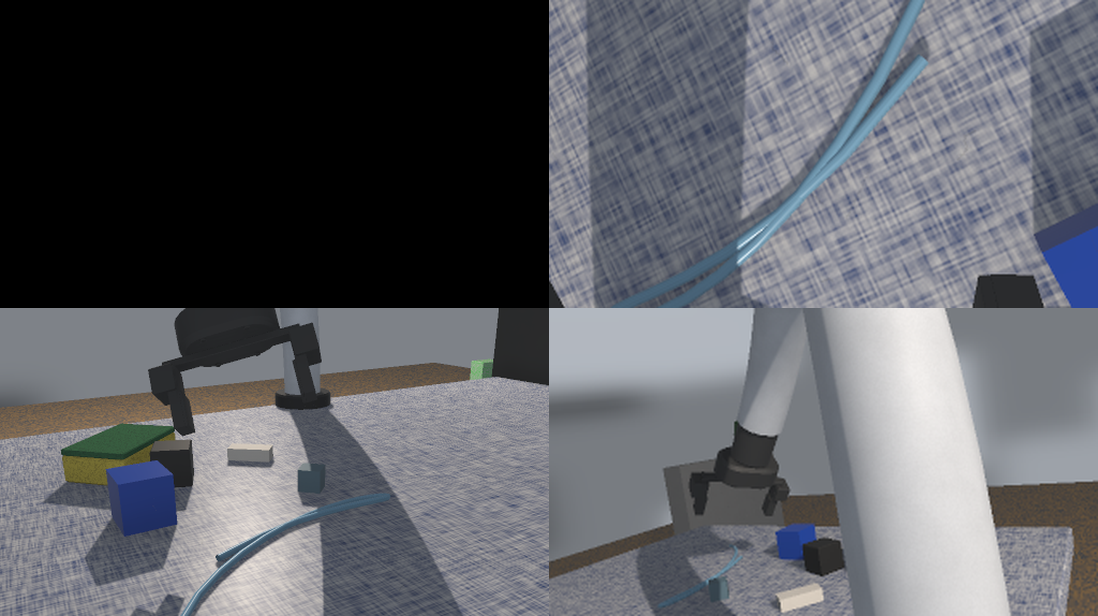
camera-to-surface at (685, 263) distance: 8.6 inches
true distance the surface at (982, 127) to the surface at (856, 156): 1.9 inches
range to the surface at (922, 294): 7.2 inches
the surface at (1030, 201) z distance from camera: 6.7 inches
